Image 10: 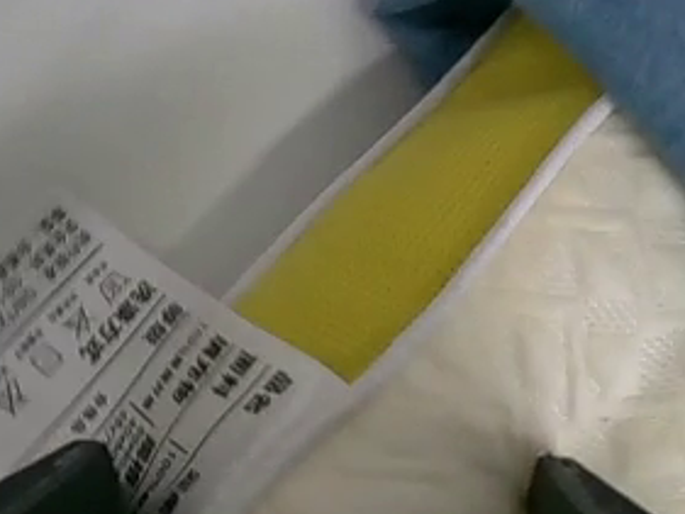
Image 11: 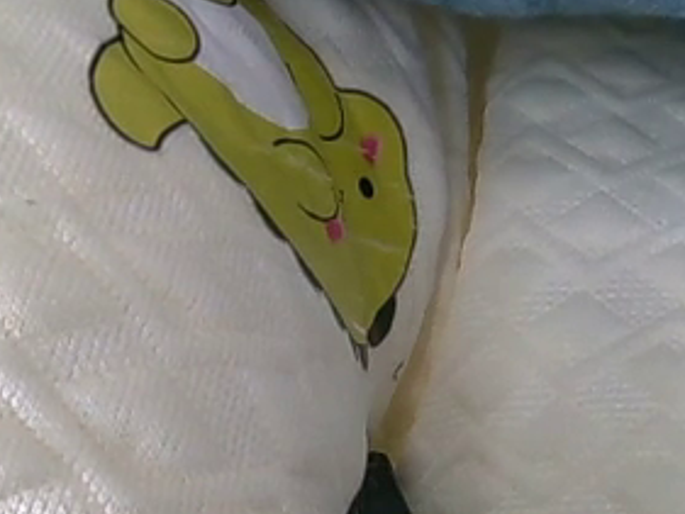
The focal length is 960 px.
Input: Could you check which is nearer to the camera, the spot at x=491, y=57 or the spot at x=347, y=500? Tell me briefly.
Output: The spot at x=347, y=500, by the look of it.
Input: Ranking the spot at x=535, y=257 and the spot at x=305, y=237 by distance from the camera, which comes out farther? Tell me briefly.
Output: The spot at x=535, y=257, I'd say.
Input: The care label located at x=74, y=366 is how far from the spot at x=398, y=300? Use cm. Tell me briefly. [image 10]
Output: Close to 5.1 cm.
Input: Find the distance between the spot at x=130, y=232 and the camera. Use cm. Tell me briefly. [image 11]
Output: The camera is 9.7 cm from the spot at x=130, y=232.
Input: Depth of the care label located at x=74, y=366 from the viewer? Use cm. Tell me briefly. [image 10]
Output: 14.6 cm or so.
